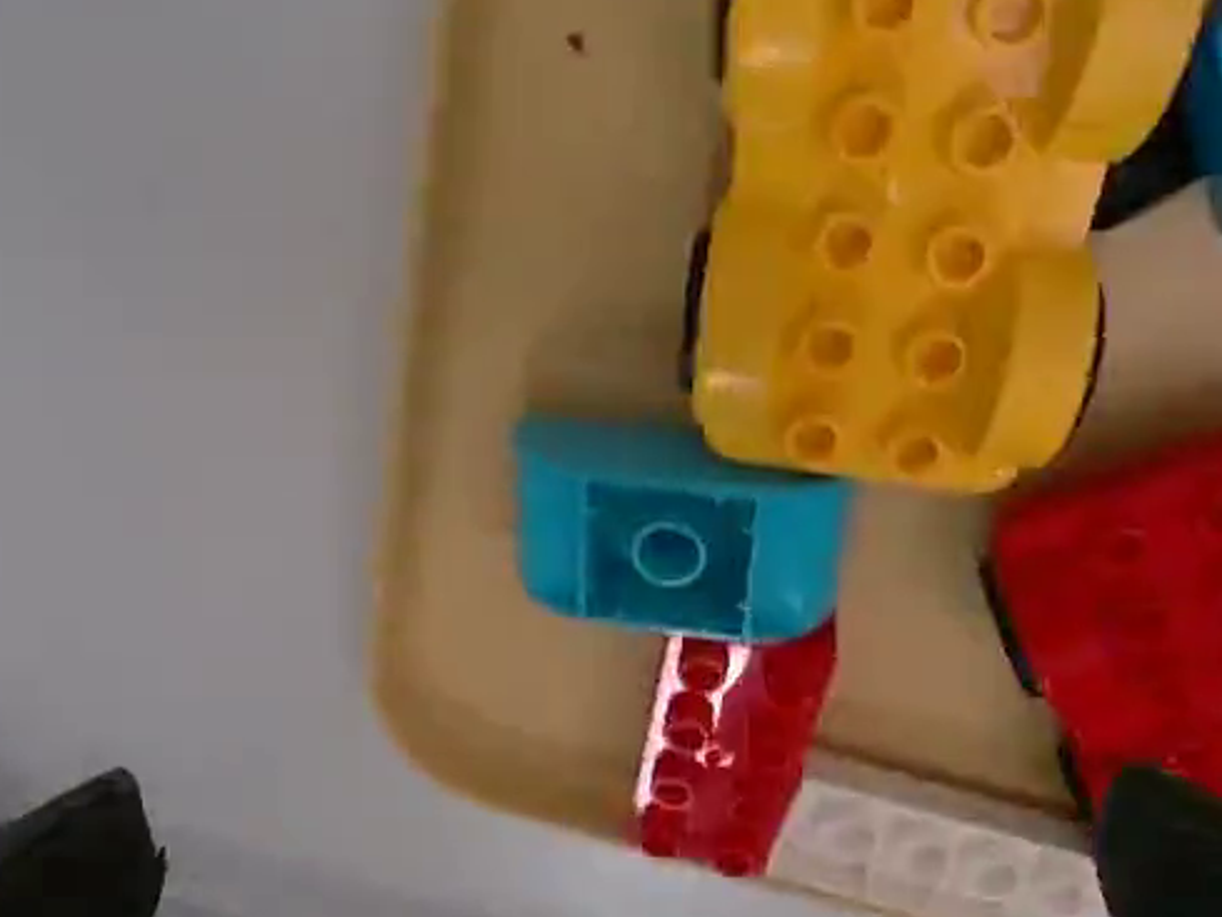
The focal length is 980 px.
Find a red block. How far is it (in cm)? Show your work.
Location: (733, 725)
Opposite edges: (650, 719), (806, 753)
Span in the image = √((806 − 650)² + (753 − 719)²) = 160 px
Physical span ≈ 3.3 cm
Distance from the camera = focal length × physical span ÷ span in the image = 980 × 3.3 ÷ 160 = 20.2 cm
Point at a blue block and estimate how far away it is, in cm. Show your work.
Location: (655, 533)
Opposite edges: (521, 510), (841, 550)
Span in the image = √((841 − 521)² + (550 − 510)²) = 322 px
Physical span ≈ 5.9 cm
Distance from the camera = focal length × physical span ÷ span in the image = 980 × 5.9 ÷ 322 = 18.0 cm
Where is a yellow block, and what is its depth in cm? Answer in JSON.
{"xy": [933, 96], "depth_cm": 13.5}
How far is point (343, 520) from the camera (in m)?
0.22
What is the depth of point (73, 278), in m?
0.20
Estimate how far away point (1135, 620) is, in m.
0.16
